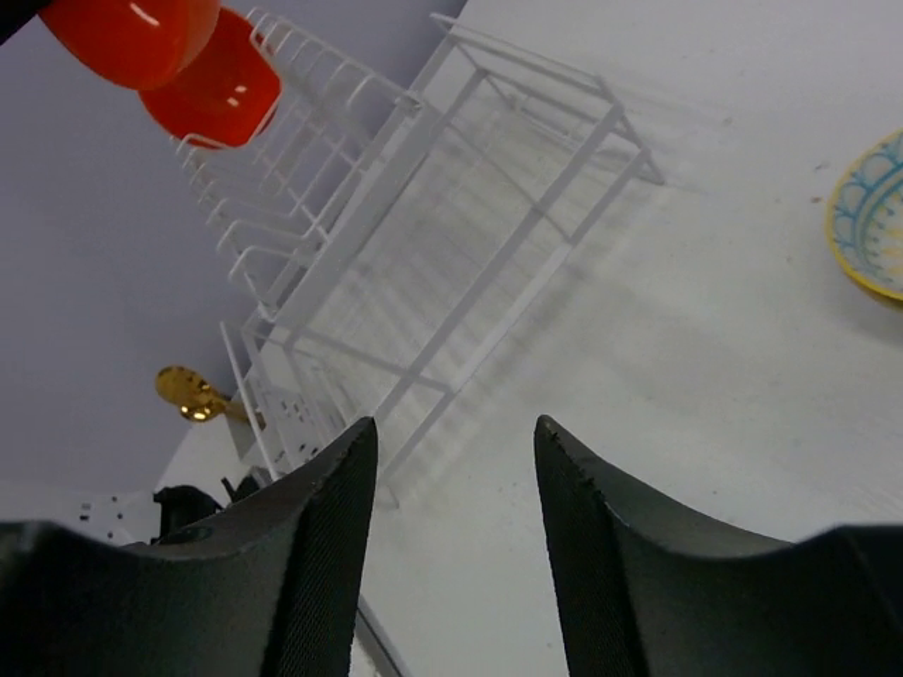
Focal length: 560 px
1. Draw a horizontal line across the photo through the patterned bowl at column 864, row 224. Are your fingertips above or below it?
Below
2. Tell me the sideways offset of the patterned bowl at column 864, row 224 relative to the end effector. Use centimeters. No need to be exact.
24 centimeters to the right
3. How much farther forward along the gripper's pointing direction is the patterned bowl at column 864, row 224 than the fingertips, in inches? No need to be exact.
Approx. 7 inches
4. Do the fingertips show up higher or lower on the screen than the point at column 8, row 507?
Higher
